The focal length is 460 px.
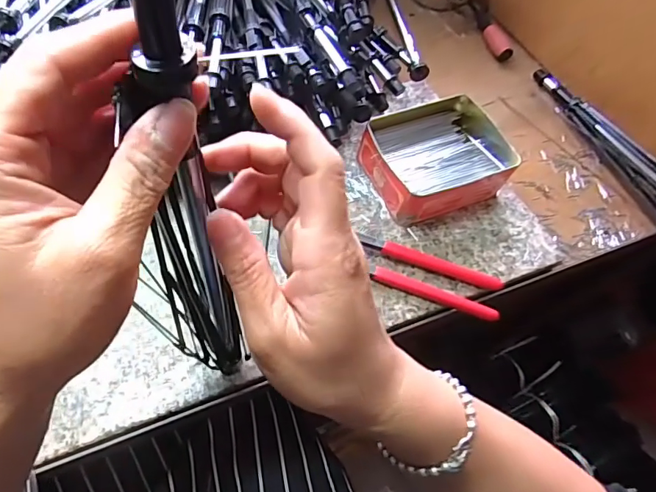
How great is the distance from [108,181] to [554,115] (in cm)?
58.1

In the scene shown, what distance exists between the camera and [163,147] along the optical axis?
14.1 centimetres

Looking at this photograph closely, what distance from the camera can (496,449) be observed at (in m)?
0.268

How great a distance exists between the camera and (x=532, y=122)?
0.578 m

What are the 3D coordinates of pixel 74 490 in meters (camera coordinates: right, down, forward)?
(-0.248, 0.239, 0.422)

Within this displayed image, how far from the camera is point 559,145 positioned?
22.32 inches

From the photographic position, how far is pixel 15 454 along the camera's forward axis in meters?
0.151

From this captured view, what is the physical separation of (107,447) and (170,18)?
1.023ft

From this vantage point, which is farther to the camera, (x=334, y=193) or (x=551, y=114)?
(x=551, y=114)

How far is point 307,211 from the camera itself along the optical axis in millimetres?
180

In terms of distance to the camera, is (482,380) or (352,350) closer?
(352,350)

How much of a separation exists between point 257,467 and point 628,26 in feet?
1.978

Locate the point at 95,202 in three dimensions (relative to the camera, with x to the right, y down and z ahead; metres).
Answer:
(-0.070, -0.013, 0.130)

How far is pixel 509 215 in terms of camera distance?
0.477 m

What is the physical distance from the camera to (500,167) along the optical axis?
45.6 centimetres

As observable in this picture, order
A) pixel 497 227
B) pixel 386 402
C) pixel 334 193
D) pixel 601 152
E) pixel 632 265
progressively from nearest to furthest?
pixel 334 193 < pixel 386 402 < pixel 497 227 < pixel 601 152 < pixel 632 265

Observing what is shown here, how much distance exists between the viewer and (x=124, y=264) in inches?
5.20

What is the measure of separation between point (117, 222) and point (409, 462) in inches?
7.65

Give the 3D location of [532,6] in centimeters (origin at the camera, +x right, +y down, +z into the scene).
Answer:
(25.2, -30.3, 61.9)

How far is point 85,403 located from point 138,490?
0.169 meters

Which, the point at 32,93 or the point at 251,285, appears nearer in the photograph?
the point at 32,93

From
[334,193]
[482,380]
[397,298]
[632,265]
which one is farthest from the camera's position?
[632,265]

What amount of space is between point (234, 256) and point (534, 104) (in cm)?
52.6
